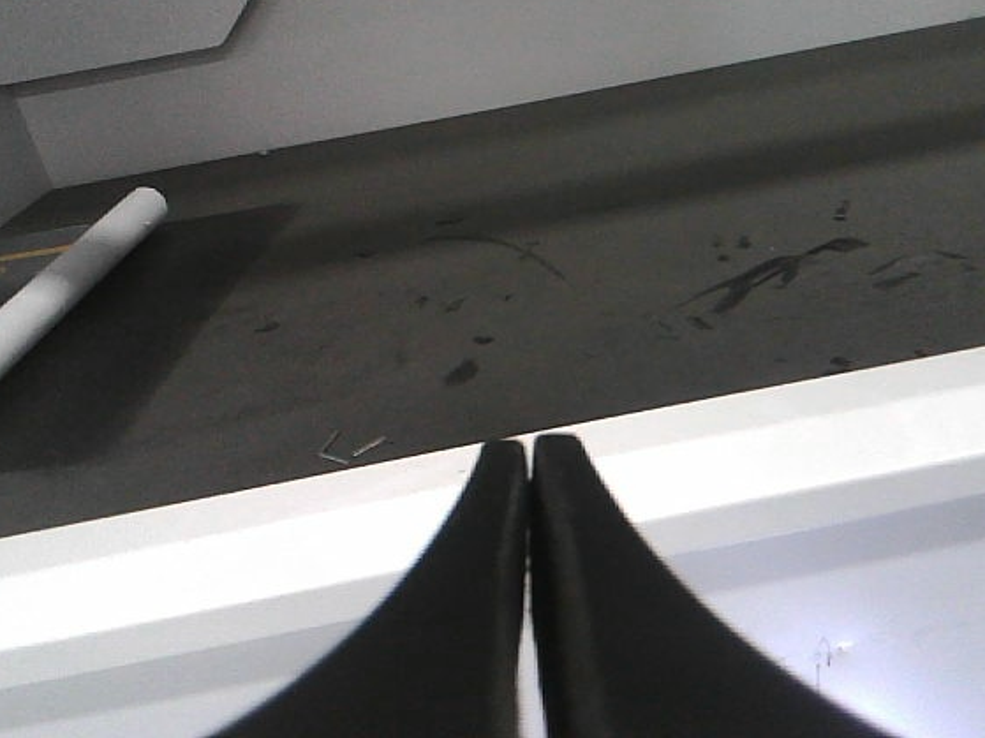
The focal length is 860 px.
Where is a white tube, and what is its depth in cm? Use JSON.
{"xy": [37, 307], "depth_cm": 60.6}
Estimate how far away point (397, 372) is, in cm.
49.1
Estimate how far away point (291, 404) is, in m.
0.479
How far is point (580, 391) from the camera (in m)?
0.440
